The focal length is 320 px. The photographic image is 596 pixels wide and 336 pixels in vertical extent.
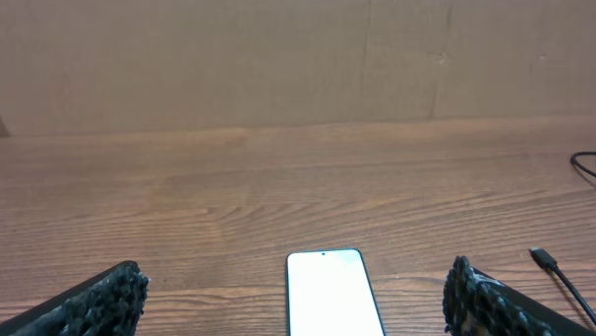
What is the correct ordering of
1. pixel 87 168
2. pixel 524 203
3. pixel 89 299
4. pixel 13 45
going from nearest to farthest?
pixel 89 299
pixel 524 203
pixel 87 168
pixel 13 45

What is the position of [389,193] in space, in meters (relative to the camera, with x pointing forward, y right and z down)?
(0.426, 0.123, 0.034)

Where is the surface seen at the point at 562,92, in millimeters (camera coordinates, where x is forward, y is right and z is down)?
(634, 534, -153)

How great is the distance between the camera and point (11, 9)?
1.675 feet

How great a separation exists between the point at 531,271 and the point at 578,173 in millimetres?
251

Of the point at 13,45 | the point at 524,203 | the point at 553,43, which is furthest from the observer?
the point at 553,43

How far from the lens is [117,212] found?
1.322 feet

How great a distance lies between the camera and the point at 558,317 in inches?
2.48

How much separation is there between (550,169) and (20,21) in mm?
865

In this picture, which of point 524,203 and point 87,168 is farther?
point 87,168

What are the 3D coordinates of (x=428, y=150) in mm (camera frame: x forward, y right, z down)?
(529, 217, -30)

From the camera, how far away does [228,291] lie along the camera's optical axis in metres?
0.297

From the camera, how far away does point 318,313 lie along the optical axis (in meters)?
0.267

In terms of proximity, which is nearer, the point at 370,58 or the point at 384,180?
the point at 384,180

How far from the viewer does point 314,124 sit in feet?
2.062

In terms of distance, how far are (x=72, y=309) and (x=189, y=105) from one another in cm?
57.6

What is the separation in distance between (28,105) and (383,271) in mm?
678

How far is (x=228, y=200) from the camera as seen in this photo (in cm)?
42.0

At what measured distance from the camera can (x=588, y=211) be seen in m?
0.384

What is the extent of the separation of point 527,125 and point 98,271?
2.390 feet

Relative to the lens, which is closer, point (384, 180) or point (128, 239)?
point (128, 239)

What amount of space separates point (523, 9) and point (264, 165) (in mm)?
532

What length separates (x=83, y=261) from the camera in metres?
0.332
